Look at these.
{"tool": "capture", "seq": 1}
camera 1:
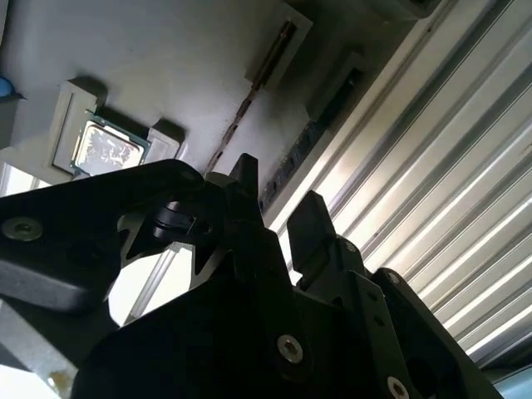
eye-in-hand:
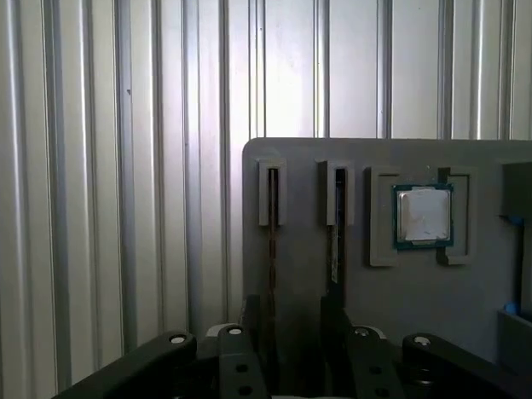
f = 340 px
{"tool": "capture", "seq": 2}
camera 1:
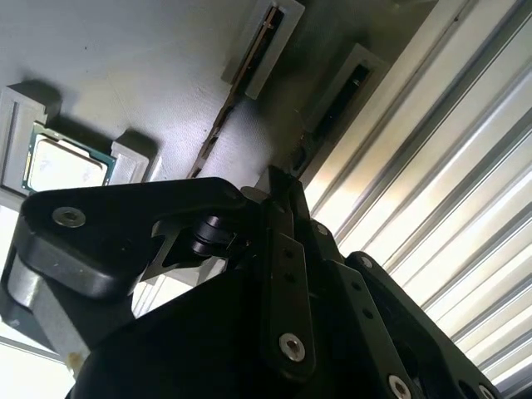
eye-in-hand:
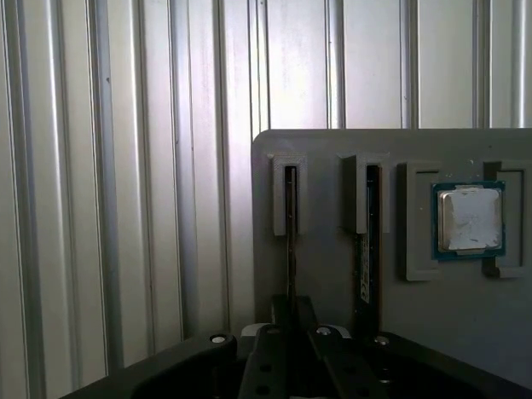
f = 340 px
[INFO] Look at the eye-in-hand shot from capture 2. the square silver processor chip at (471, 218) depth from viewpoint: 158 millimeters.
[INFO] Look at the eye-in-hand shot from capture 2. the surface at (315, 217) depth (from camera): 165 millimeters.
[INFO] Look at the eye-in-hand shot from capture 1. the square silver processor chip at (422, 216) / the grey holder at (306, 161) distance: 74 millimeters.
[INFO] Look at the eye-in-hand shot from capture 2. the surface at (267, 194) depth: 165 millimeters.
